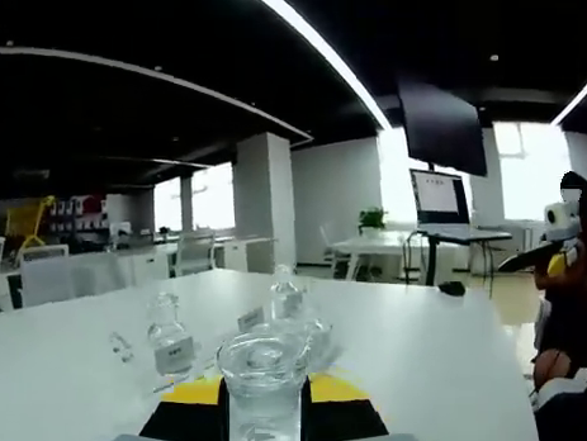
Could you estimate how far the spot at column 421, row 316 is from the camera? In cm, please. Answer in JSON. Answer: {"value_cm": 57.0}
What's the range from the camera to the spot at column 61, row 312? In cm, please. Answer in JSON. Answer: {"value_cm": 55.0}
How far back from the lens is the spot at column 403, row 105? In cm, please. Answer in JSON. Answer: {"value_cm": 85.0}
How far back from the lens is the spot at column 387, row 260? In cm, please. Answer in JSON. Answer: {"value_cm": 309.5}
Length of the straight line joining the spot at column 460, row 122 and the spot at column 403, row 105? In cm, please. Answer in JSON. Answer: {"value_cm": 40.5}
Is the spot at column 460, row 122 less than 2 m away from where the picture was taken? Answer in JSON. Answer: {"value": true}
